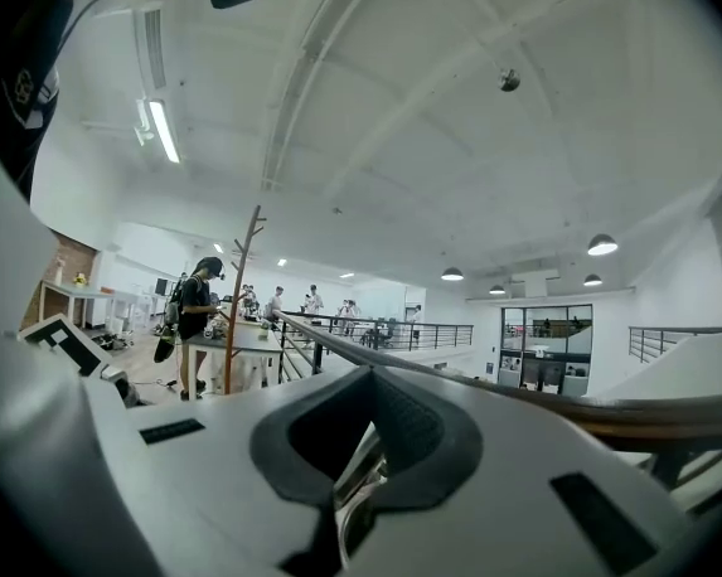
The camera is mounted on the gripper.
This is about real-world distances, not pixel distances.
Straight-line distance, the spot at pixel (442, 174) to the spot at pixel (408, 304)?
388 cm
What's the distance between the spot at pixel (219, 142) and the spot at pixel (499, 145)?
451 cm
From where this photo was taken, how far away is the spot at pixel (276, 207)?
373 cm
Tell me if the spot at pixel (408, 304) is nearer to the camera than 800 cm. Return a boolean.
true
